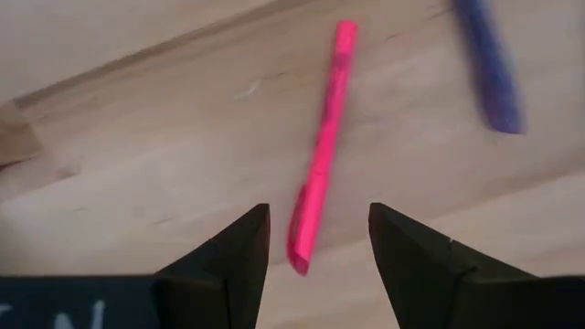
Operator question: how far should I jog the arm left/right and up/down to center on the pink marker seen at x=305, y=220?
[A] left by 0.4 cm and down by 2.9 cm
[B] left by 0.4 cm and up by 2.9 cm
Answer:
[A] left by 0.4 cm and down by 2.9 cm
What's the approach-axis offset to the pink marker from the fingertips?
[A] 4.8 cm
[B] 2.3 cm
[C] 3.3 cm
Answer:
[A] 4.8 cm
